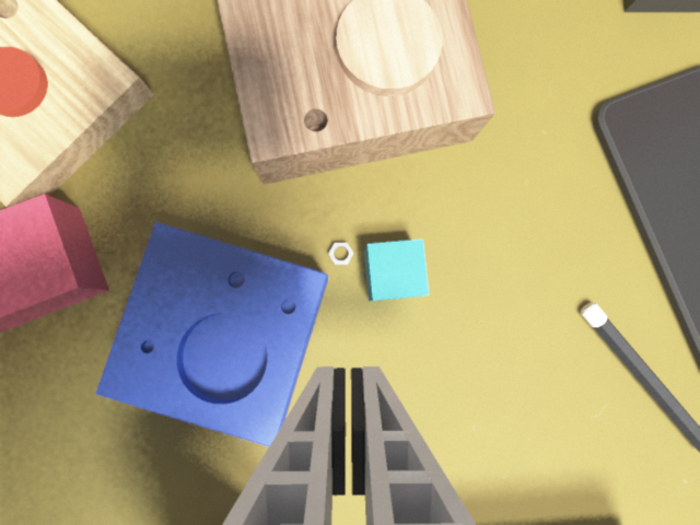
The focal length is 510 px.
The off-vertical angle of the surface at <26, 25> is 90 degrees.
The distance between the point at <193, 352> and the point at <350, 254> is 8 cm.
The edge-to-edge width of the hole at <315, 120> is 1 cm.
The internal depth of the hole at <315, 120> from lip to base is 2 cm.
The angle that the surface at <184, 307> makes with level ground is 0 degrees.
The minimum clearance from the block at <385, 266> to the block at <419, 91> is 4 cm.
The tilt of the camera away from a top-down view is 6 degrees.
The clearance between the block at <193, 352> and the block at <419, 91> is 3 cm.
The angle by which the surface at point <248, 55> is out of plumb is 90 degrees.
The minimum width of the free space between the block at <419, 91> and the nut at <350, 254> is 3 cm.
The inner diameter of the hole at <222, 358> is 3 cm.
